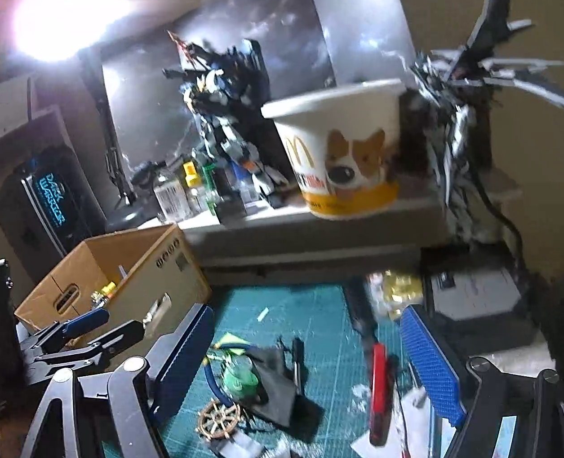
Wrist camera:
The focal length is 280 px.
front-most of pixel (x=167, y=177), pixel (x=332, y=210): pixel (x=332, y=210)
depth of pixel (x=132, y=312) (meters): 0.320
camera range to pixel (x=330, y=169) (meters): 0.286
estimated depth of pixel (x=73, y=179) (meters): 0.564
closer to camera (pixel (x=275, y=93) vs pixel (x=383, y=372)): pixel (x=383, y=372)
line length pixel (x=132, y=312) to pixel (x=383, y=372) (meters): 0.318
